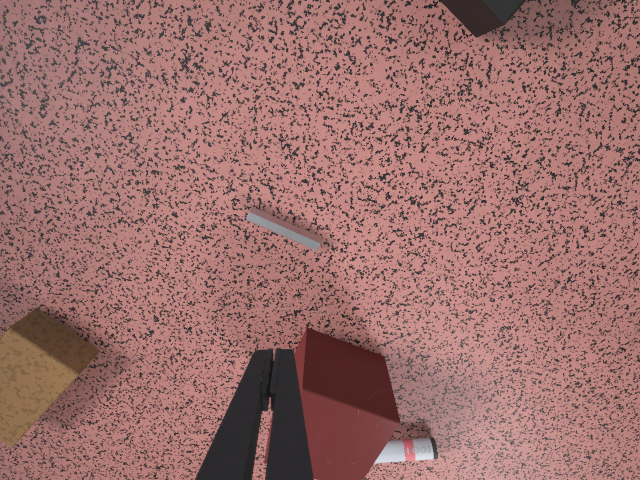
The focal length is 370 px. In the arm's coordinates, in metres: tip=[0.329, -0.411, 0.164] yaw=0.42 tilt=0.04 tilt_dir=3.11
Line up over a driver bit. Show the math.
Driver bit: pixel (284, 229)
Going straight down, the gripper lands at: (298, 234)
Gap right in the picture ≈ -0.009 m
Gap up in the picture ≈ 0.003 m
Picture right, in the arm's axes = (cos(yaw), sin(yaw)) = (cos(0.42), sin(0.42)) = (0.913, 0.408)
Picture up, in the arm's axes = (-sin(yaw), cos(yaw)) = (-0.408, 0.913)
Move = gap right × picture right + gap up × picture up = -0.009 × (0.913, 0.408) + 0.003 × (-0.408, 0.913) = (-0.009, -0.001) m
Goal = tip + move = (0.329, -0.411) + (-0.009, -0.001) = (0.320, -0.412) m
Distance to move = √((-0.009)² + (-0.001)²) = 0.009 m
Already lined up (within 0.02 m)? 0.009 < 0.02, so yes
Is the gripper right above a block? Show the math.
Block: pixel (343, 406)
Going straight down, the gripper lands at: (298, 234)
Gap right in the picture ≈ 0.025 m
Gap up in the picture ≈ -0.081 m
Picture right, in the arm's axes = (cos(yaw), sin(yaw)) = (cos(0.42), sin(0.42)) = (0.913, 0.408)
Picture up, in the arm's axes = (-sin(yaw), cos(yaw)) = (-0.408, 0.913)
Move = gap right × picture right + gap up × picture up = 0.025 × (0.913, 0.408) + (-0.081) × (-0.408, 0.913) = (0.056, -0.064) m
Goal = tip + move = (0.329, -0.411) + (0.056, -0.064) = (0.385, -0.475) m
Distance to move = √(0.056² + (-0.064)²) = 0.085 m
Lined up (within 0.02 m)? 0.085 ≥ 0.02, so no
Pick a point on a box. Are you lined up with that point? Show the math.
Box: pixel (36, 370)
Going straight down, the gripper lands at: (298, 234)
Gap right in the picture ≈ -0.169 m
Gap up in the picture ≈ -0.086 m
Picture right, in the arm's axes = (cos(yaw), sin(yaw)) = (cos(0.42), sin(0.42)) = (0.913, 0.408)
Picture up, in the arm's axes = (-sin(yaw), cos(yaw)) = (-0.408, 0.913)
Move = gap right × picture right + gap up × picture up = -0.169 × (0.913, 0.408) + (-0.086) × (-0.408, 0.913) = (-0.119, -0.147) m
Goal = tip + move = (0.329, -0.411) + (-0.119, -0.147) = (0.210, -0.558) m
Distance to move = √((-0.119)² + (-0.147)²) = 0.189 m
Lined up (within 0.02 m)? 0.189 ≥ 0.02, so no
